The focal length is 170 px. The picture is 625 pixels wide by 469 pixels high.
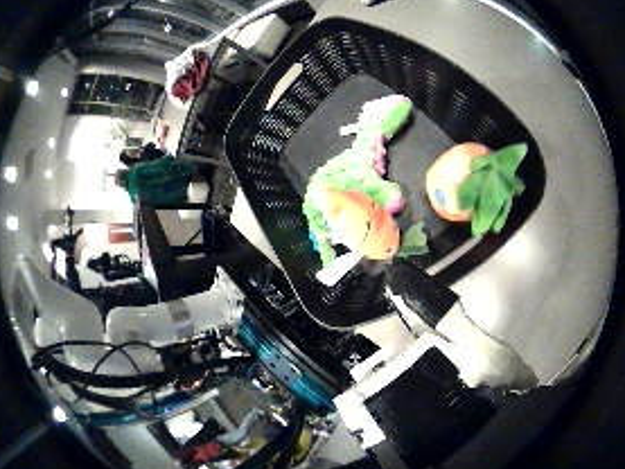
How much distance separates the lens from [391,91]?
0.22 meters

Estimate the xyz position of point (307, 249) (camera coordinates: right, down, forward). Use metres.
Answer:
(-0.007, 0.023, 0.259)

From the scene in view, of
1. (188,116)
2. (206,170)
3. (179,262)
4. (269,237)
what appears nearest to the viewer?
(269,237)

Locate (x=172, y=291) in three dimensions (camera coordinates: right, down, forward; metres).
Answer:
(-0.493, 0.213, 0.477)

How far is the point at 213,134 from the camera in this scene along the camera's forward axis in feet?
5.55

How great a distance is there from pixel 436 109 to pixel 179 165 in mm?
1992

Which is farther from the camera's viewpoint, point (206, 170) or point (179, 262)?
point (206, 170)

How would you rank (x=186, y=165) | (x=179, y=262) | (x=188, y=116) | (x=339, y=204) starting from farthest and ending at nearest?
(x=186, y=165), (x=188, y=116), (x=179, y=262), (x=339, y=204)

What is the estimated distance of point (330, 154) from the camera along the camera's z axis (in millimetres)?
299

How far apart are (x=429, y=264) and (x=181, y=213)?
2291 mm

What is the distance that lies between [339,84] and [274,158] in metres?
0.22

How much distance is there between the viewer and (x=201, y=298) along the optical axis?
369 mm

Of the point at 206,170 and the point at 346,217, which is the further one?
the point at 206,170

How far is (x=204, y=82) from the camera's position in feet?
2.40

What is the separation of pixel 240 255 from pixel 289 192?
0.53m

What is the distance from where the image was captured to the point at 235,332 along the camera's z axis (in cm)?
42.8

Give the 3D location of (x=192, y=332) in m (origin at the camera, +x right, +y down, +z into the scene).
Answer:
(-0.281, 0.240, 0.317)

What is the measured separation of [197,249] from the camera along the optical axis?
123.5cm

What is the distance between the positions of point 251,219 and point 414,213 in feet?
1.24

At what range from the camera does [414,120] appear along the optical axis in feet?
0.70

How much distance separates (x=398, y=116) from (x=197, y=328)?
571 millimetres

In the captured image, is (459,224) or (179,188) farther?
(179,188)

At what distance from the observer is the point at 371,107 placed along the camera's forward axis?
0.20 m
